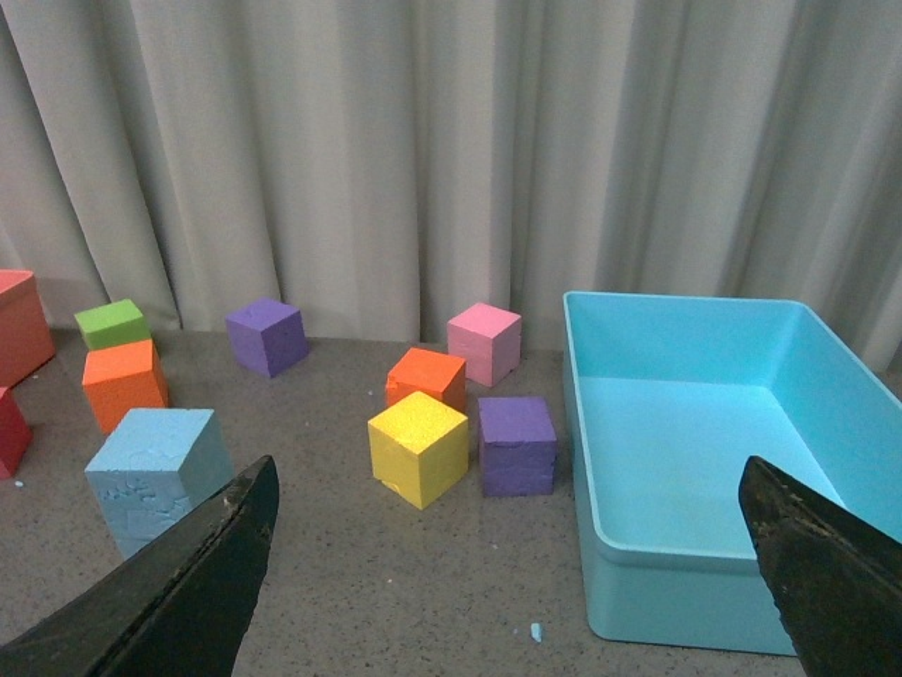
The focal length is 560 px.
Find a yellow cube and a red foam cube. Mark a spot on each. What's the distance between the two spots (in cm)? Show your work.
Yellow cube: at (417, 437), depth ~ 44.0 cm
Red foam cube: at (14, 429), depth ~ 50.7 cm
Offset in the image plane ~ 37.2 cm
Depth offset = 50.7 - 44.0 = 6.7 cm
Distance = sqrt(offset in the image plane**2 + depth offset**2) = sqrt(37.2**2 + 6.7**2) = 37.8 cm
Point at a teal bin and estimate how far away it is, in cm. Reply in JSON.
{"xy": [684, 387], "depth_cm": 60.8}
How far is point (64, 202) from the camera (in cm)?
63.9
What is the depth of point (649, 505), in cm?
45.8
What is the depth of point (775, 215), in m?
0.63
